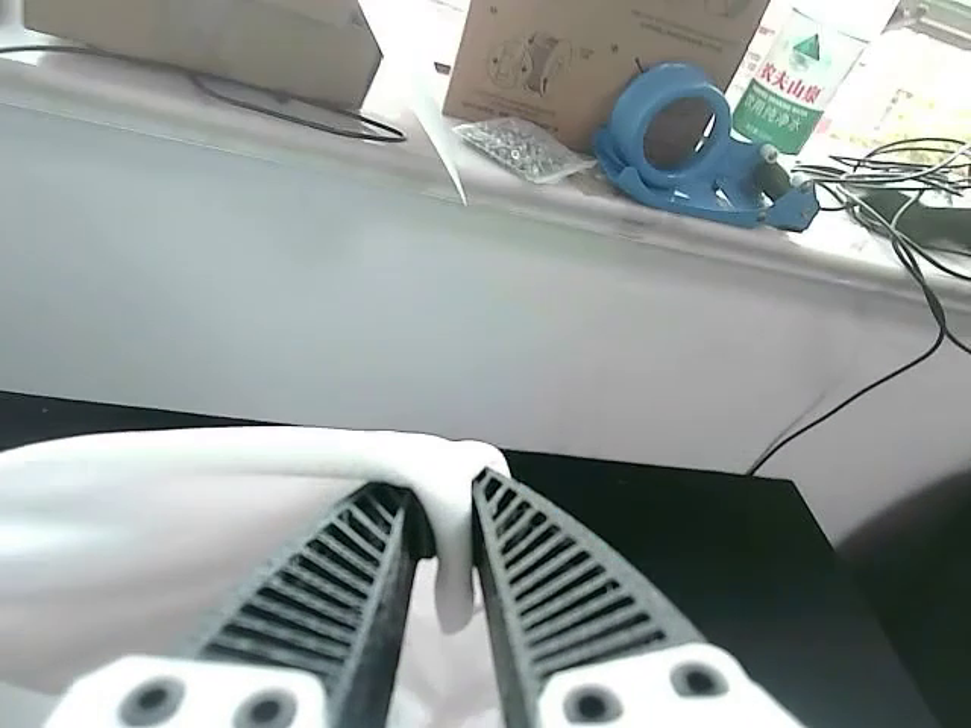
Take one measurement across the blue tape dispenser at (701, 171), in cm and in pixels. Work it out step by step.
Actual size ≈ 13.0 cm
Edges: (624, 92), (754, 225)
Size in pixels = √((754 − 624)² + (225 − 92)²) = 186 px
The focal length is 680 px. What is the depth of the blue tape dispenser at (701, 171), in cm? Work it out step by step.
Depth = focal length × actual size ÷ size in pixels = 680 × 13.0 ÷ 186 = 47.5 cm
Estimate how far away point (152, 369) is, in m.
0.54
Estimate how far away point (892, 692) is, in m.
0.53
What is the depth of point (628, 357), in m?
0.56
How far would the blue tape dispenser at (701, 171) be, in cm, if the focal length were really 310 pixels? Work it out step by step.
Depth = focal length × actual size ÷ size in pixels = 310 × 13.0 ÷ 186 = 21.7 cm
